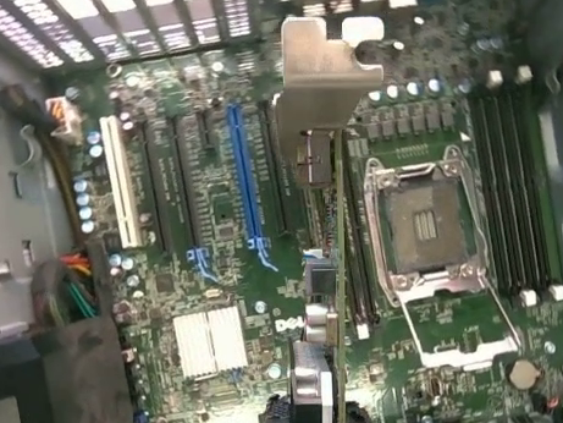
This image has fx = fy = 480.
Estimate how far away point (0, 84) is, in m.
0.266
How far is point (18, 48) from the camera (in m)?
0.277
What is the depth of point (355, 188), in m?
0.328
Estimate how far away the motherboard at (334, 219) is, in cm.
32.8
